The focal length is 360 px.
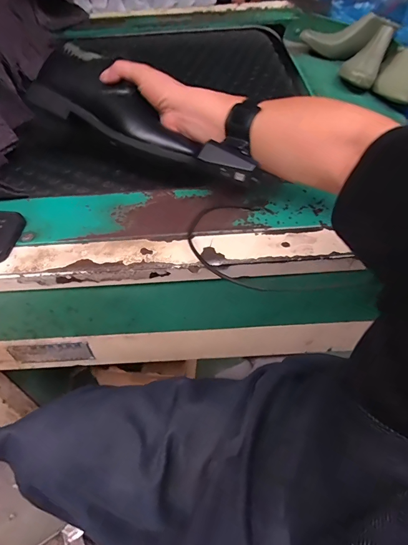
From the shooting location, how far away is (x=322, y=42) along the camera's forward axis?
955 millimetres

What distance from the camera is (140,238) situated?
0.459 metres

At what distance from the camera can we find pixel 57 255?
439mm

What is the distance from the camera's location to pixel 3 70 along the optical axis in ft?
2.253

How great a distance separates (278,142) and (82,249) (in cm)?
26.8

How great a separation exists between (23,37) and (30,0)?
0.156 metres

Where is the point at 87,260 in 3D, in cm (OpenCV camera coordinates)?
(-14.6, -1.5, 43.4)

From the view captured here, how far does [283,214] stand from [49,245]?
0.309 metres

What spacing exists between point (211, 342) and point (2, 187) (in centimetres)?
38.2

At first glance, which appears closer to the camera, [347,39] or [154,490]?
[154,490]

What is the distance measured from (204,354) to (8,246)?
34.2cm

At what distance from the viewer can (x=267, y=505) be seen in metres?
0.366

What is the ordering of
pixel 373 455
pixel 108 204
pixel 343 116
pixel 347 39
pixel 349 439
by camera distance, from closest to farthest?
pixel 373 455, pixel 349 439, pixel 343 116, pixel 108 204, pixel 347 39

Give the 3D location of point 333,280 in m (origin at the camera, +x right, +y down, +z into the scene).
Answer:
(0.165, 0.010, 0.469)

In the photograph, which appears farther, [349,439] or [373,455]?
[349,439]

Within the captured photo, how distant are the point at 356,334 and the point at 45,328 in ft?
1.570

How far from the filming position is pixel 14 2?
0.782m

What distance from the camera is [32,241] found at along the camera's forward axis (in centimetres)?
45.1

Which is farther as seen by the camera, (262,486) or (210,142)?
(210,142)

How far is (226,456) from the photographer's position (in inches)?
17.61

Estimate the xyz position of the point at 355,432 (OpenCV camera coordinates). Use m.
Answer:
(0.092, 0.098, 0.226)

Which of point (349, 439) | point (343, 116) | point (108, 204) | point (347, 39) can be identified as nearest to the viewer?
point (349, 439)

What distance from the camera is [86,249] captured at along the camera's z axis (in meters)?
0.445
